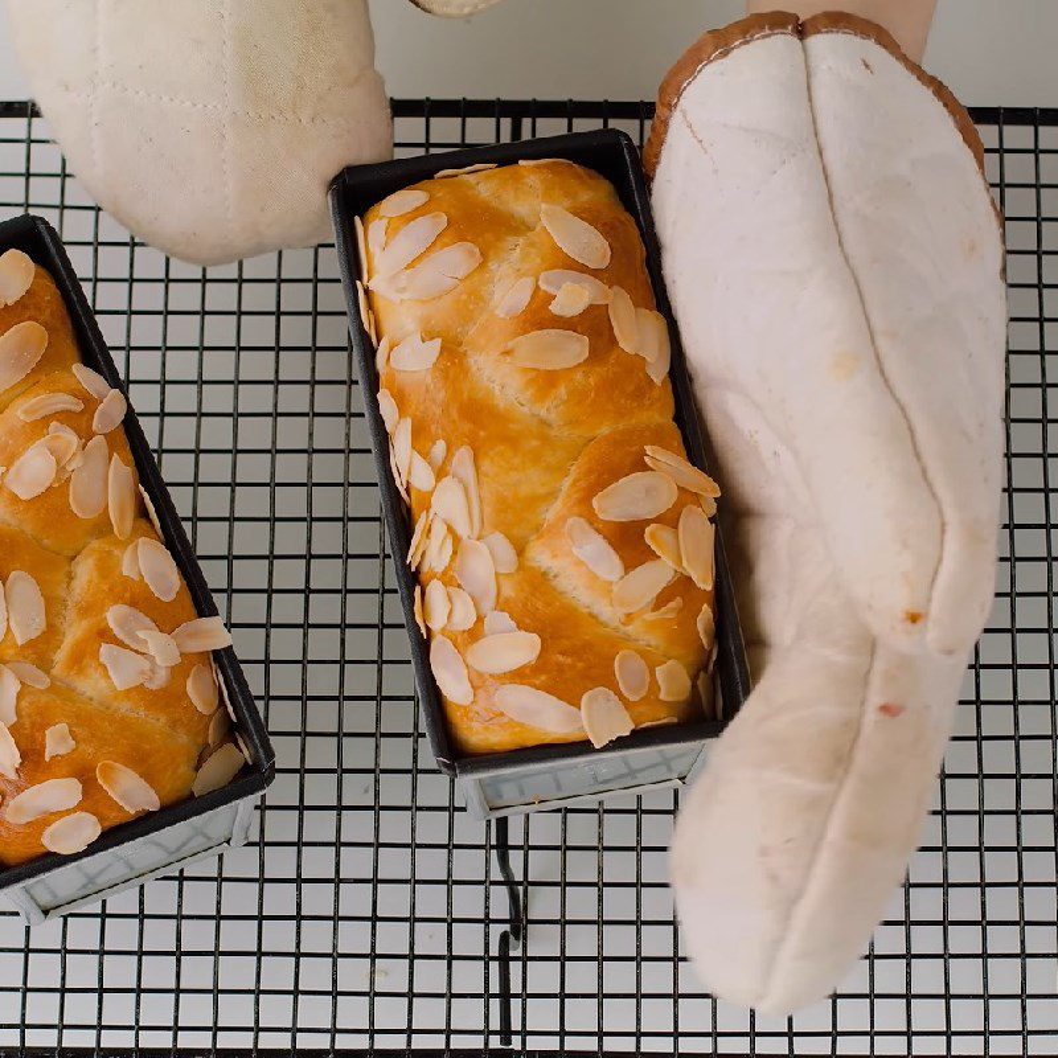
Planning a pinch grasp on the second loaf pan at column 564, row 759: how wide is it, in cm?
9.0 cm
Planning a pinch grasp on the sliced almond at column 537, row 709: how wide is it, in cm?
1.0 cm
Planning a pinch grasp on the baked bread loaf at column 540, row 458: how wide is it, in cm?
7.5 cm
how long the baked bread loaf at column 540, row 458 is, in cm?
15.6 cm
What is the longest dimension of the oven mitt at column 828, row 467, in cm?
24.0 cm
Actual length of the second loaf pan at column 564, row 759, please. Give it in cm.
18.1 cm
